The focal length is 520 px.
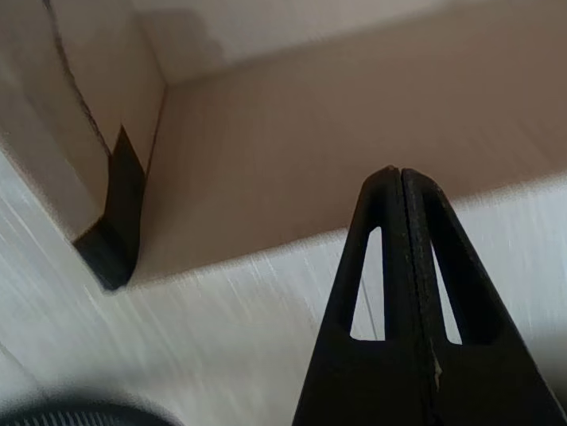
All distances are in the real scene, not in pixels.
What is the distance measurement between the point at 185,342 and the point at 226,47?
185 millimetres

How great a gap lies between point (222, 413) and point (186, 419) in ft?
0.079

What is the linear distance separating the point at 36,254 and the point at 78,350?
7.2cm

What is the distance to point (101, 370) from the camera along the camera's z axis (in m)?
0.330

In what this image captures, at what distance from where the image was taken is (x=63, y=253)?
0.916 feet

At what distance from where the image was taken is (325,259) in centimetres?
30.9

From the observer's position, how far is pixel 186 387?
13.84 inches

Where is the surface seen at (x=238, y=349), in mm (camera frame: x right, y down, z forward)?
(-27, 88, 340)

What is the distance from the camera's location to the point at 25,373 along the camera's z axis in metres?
0.321

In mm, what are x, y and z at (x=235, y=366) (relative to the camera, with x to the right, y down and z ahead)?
(-30, 101, 348)

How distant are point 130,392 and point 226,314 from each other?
8.6 centimetres

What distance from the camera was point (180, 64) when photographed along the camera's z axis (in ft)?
0.759

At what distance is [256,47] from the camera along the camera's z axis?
23.0cm

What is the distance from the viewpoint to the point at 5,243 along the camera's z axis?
271 millimetres

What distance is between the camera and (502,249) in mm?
301

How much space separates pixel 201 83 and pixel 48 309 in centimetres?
15.5

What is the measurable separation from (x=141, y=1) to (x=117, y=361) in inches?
8.36

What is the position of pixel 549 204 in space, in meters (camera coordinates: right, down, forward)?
(0.156, -0.005, 0.286)
